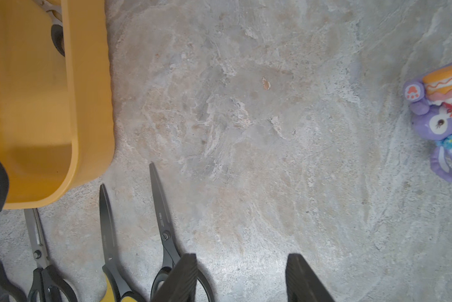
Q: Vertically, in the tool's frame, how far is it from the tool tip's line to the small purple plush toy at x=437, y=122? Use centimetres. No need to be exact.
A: Up by 2 centimeters.
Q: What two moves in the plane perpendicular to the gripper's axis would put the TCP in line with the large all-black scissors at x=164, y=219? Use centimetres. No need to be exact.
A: Left by 9 centimeters and down by 9 centimeters.
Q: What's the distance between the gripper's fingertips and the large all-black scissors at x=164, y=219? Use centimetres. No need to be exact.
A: 17 centimeters.
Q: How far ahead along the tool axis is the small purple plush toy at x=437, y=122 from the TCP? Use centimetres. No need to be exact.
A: 11 centimeters.
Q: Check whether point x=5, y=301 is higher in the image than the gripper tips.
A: No.
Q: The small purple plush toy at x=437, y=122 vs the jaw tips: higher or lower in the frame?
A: Higher.
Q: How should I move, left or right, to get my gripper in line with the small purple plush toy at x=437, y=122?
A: Right.
